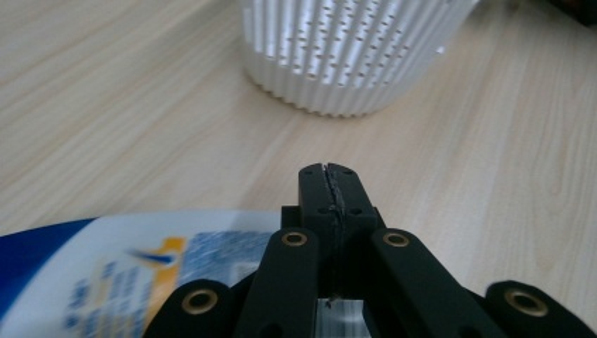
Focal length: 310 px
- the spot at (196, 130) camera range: 171 mm
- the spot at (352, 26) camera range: 124 mm
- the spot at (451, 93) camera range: 212 mm
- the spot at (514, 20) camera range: 265 mm
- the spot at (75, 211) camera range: 143 mm
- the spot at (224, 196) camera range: 156 mm
